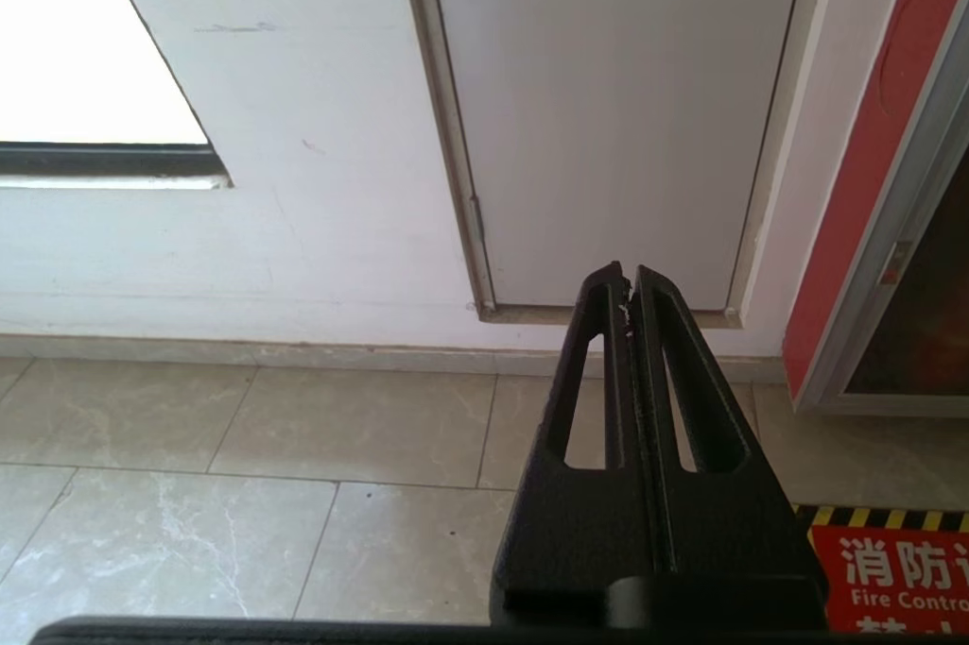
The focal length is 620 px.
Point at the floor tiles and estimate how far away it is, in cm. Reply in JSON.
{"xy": [250, 493], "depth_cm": 128.4}
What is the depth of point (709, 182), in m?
1.084
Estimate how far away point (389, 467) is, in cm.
131.3
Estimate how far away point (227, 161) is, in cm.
106.9
